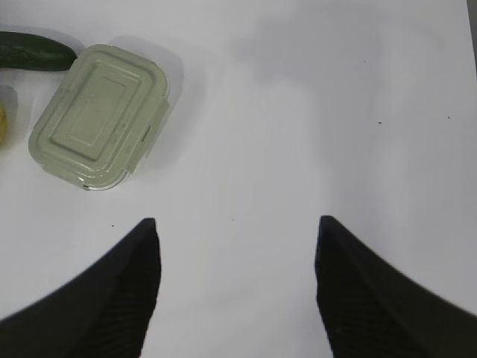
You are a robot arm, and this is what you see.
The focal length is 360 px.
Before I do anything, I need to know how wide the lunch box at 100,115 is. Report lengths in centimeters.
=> 10.8 cm
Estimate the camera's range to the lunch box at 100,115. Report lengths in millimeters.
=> 364 mm
